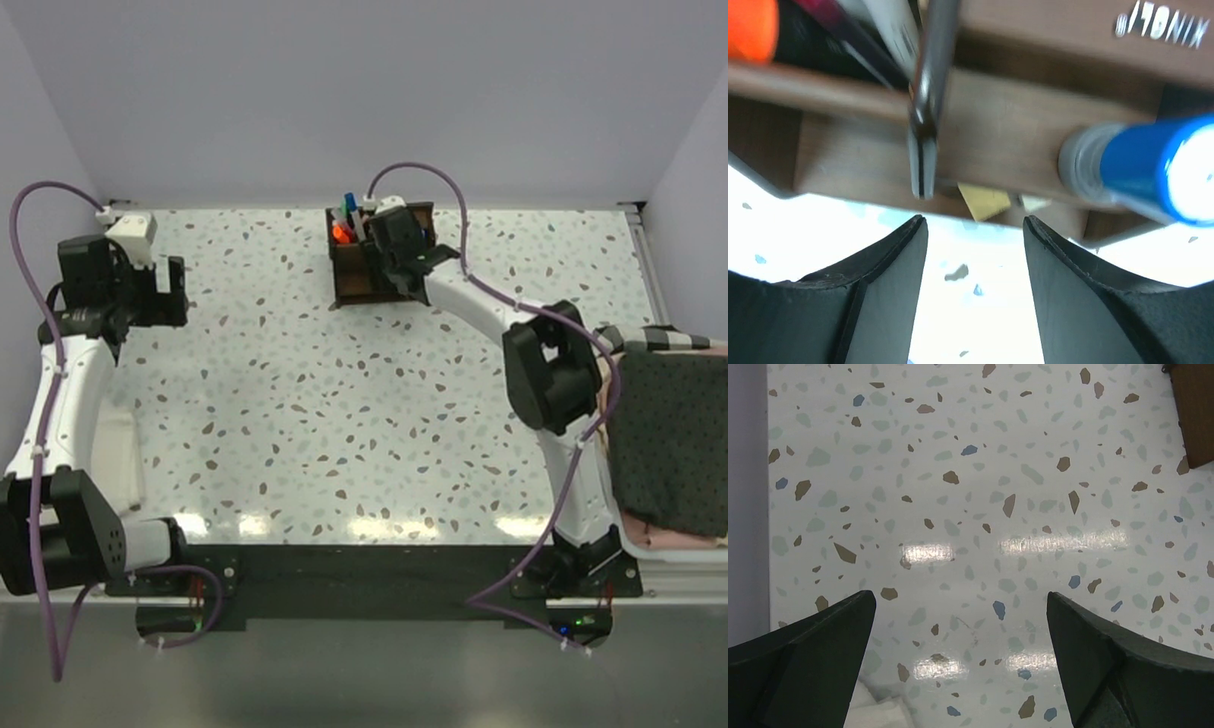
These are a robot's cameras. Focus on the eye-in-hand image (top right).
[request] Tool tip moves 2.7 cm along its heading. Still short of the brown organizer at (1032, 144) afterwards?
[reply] No.
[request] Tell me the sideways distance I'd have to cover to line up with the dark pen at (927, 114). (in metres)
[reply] 0.010 m left.
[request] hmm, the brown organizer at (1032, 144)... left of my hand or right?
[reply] Right.
